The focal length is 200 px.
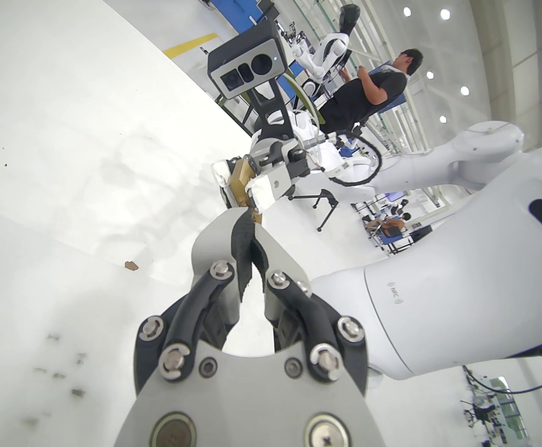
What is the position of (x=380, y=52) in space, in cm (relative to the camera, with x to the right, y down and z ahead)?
(278.1, -386.5, 420.8)

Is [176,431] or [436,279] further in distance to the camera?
[436,279]

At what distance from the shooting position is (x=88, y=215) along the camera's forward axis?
21.0 cm

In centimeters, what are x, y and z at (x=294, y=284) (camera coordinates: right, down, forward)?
(1.6, 2.5, 8.4)

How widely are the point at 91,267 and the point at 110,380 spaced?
102 millimetres

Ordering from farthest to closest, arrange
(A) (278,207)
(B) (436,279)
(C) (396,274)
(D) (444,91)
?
(D) (444,91) → (A) (278,207) → (C) (396,274) → (B) (436,279)

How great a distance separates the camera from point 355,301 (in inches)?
14.83

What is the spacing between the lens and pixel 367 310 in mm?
355

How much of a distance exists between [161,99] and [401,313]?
0.602m

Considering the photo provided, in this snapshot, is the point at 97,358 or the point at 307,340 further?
the point at 97,358

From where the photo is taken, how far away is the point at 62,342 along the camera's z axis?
0.489 ft

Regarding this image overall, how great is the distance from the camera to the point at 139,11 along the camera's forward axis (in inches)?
76.61

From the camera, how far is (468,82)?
3.623m

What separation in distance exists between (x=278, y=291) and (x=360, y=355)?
3.5 cm

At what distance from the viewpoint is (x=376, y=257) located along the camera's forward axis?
4.433m

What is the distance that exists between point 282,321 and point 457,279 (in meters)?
0.361

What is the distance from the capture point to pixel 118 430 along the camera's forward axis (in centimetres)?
14.6

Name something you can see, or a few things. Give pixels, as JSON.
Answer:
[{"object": "key", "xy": [256, 220]}]
